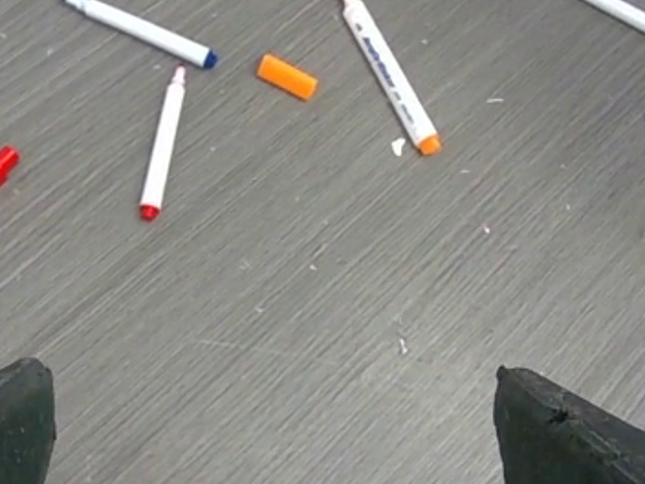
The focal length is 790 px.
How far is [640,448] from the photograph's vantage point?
0.098m

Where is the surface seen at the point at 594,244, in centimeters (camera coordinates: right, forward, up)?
(14.3, 42.5, -0.2)

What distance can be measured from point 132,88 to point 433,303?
18.5cm

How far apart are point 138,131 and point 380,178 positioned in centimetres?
12.5

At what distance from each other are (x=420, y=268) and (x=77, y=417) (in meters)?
0.179

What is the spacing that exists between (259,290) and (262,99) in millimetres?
102

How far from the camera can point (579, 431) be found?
4.19 inches

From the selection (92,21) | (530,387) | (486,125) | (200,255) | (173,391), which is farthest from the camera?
(486,125)

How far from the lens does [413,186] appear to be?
41.4 cm

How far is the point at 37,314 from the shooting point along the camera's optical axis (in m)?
0.353

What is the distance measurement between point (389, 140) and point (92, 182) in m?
0.153

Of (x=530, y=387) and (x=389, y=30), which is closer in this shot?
(x=530, y=387)

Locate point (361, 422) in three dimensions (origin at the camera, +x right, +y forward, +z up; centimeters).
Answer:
(1.8, 36.8, -8.5)

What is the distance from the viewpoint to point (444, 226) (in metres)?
0.410

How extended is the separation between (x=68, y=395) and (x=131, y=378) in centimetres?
2.8

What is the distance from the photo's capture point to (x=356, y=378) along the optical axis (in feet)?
1.228

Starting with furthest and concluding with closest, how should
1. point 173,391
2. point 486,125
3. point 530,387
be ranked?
point 486,125
point 173,391
point 530,387

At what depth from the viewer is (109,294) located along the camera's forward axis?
14.28 inches

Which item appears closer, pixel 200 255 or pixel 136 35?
pixel 200 255

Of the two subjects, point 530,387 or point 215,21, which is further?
point 215,21

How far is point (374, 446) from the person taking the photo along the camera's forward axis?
36.5 cm

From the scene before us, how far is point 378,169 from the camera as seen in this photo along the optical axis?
0.413 meters

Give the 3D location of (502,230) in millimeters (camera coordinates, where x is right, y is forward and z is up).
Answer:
(93, 417, 6)
